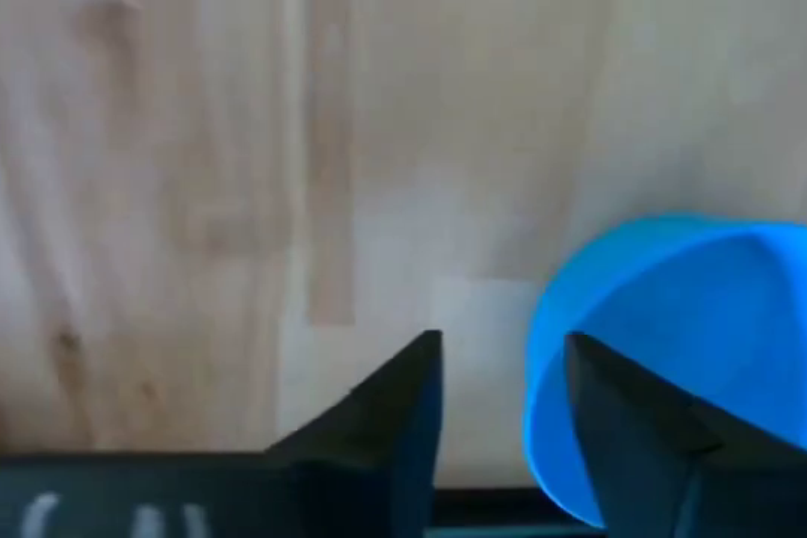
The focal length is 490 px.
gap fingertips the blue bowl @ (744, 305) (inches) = 4.9
